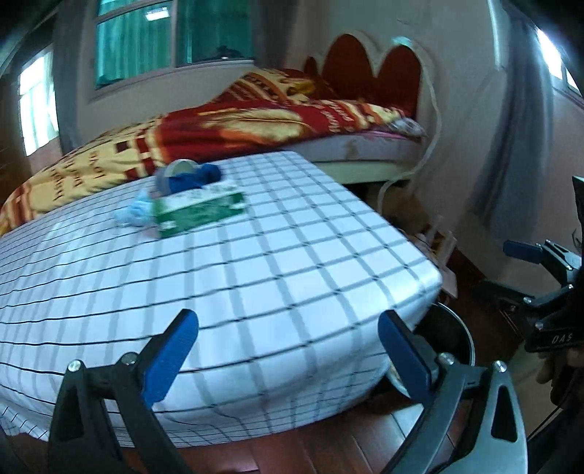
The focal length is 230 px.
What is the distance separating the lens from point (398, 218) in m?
1.018

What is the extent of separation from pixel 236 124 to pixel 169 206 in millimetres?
423

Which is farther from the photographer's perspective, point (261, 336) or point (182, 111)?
point (182, 111)

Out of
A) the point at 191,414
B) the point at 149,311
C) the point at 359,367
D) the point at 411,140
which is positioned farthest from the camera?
the point at 411,140

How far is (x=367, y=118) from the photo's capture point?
2.267 feet

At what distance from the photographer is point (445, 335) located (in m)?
0.408

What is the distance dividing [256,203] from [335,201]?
125mm

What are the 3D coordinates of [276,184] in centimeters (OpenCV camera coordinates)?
(-1.7, -11.9, 39.8)

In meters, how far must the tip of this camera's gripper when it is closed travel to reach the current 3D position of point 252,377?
0.075

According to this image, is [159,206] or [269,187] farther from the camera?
[269,187]

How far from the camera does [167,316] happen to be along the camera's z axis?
0.184 meters

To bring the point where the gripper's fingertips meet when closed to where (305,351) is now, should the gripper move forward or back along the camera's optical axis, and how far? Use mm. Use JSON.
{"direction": "forward", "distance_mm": 37}

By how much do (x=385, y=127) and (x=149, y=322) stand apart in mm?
960

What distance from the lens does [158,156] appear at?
0.503 meters

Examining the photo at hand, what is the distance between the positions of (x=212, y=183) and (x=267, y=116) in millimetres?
414

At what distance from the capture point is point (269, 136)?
0.589 meters

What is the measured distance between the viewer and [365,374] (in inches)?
11.13

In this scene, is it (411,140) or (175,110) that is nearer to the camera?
(411,140)

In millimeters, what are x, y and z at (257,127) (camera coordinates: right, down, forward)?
(-81, -353, 577)

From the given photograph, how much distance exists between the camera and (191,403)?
0.140 meters

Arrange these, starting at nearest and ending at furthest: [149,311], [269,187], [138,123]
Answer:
[149,311] < [269,187] < [138,123]

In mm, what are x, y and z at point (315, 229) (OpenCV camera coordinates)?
(39, -26, 287)

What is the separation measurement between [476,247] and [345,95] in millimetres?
1185

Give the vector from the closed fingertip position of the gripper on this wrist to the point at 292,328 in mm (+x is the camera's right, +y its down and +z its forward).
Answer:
(6, 31, 49)

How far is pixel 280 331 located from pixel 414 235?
890 mm

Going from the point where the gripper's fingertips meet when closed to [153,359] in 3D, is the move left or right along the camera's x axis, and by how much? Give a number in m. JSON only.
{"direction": "left", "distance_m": 0.050}

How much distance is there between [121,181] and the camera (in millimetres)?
483
